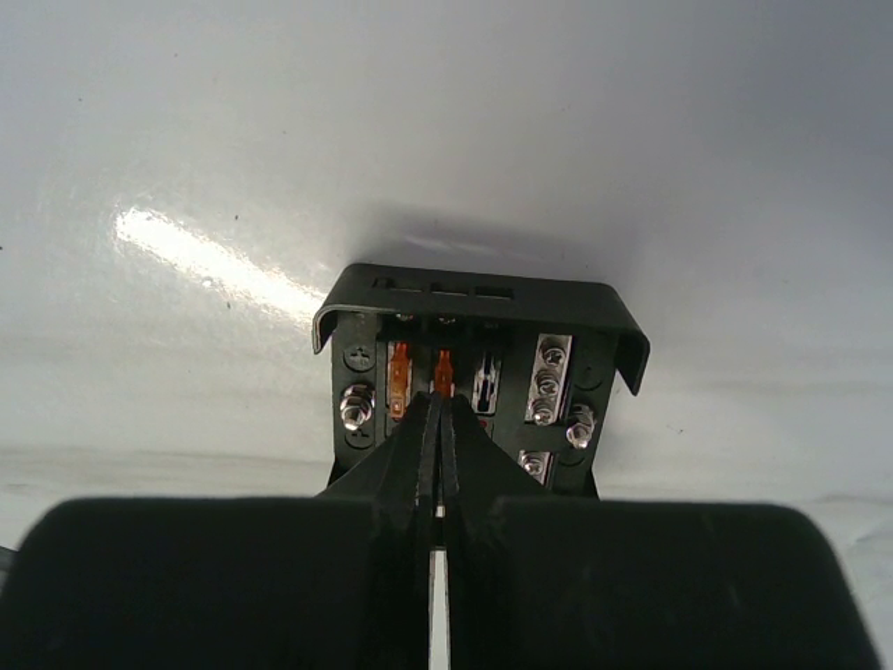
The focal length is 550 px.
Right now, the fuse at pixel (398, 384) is 10 mm from the gripper tips.
